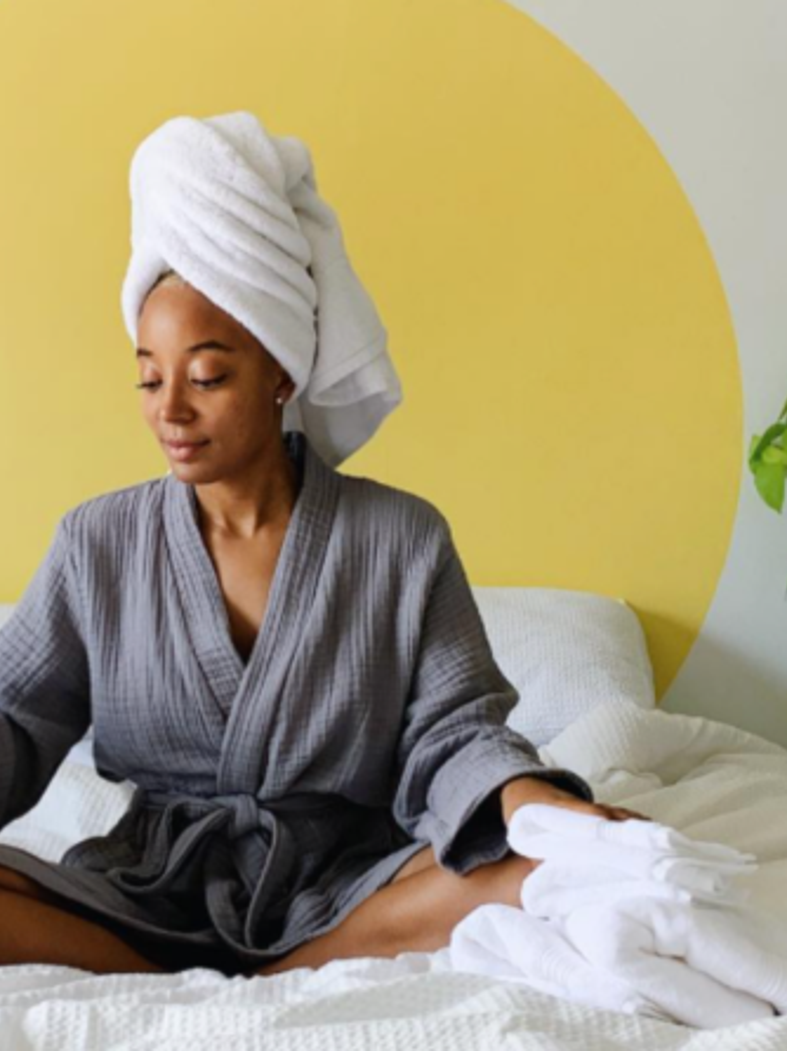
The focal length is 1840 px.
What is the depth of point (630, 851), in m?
1.381
